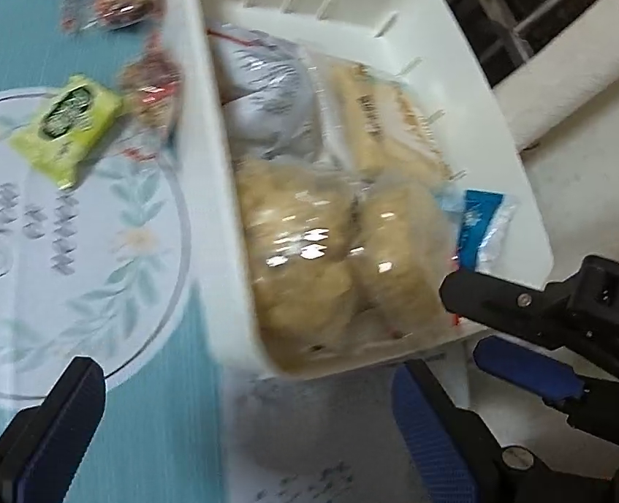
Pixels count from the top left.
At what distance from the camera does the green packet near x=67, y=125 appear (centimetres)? 23.5 cm.
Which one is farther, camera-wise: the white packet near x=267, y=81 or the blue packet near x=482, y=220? The blue packet.
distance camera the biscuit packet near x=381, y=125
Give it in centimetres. 31.9 cm.
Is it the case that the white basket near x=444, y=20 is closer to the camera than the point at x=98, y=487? No.
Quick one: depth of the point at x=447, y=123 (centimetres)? 37.8 cm.
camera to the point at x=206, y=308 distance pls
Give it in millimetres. 251 mm.
